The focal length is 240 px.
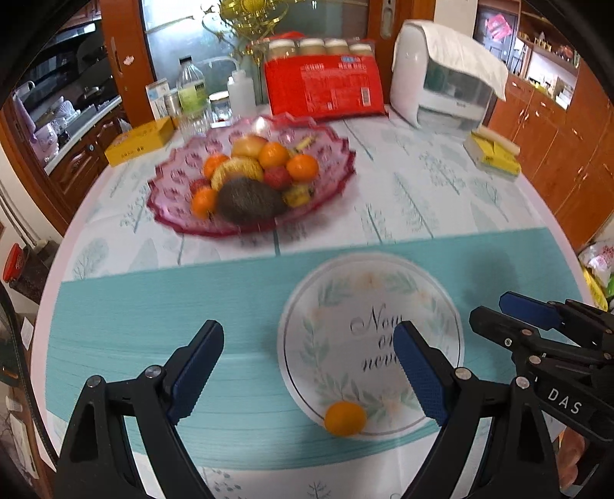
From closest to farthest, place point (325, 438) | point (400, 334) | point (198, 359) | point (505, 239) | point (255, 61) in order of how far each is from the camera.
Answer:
point (198, 359) < point (400, 334) < point (325, 438) < point (505, 239) < point (255, 61)

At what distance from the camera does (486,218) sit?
31.6 cm

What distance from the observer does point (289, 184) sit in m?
0.259

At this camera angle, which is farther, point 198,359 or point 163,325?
point 163,325

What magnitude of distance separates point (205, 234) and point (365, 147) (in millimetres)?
353

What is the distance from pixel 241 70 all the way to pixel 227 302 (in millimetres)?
503

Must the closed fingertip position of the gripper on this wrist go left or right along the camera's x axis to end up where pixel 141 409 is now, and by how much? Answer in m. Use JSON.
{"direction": "left", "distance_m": 0.050}

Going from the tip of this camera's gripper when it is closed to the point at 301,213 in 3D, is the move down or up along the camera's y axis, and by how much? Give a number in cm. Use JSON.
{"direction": "up", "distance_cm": 7.8}

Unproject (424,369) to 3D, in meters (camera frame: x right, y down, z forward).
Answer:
(0.046, 0.042, 0.076)

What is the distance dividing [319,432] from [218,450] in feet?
0.321

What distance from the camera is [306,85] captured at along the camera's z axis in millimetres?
386

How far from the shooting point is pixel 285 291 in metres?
0.250

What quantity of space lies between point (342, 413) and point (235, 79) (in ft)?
2.035

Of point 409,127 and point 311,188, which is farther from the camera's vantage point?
point 409,127

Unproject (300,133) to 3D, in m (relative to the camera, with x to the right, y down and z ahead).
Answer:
(-0.008, -0.205, 0.344)

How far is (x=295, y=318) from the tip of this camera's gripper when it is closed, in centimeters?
10.7

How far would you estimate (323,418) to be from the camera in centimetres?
17.9

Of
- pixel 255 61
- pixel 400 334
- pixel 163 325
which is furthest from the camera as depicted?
pixel 255 61

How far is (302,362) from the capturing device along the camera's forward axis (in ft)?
0.686

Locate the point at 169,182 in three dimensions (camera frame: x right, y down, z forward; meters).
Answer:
(-0.192, -0.109, 0.281)

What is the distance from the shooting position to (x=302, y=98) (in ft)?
1.318

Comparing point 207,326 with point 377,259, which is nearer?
point 207,326

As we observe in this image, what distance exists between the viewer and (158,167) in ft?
0.902

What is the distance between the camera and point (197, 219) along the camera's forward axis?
26.2cm

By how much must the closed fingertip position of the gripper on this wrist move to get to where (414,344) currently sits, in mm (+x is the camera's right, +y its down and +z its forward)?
(46, 1, -42)

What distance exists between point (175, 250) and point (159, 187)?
0.089 metres

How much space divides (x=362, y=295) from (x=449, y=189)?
0.276 meters
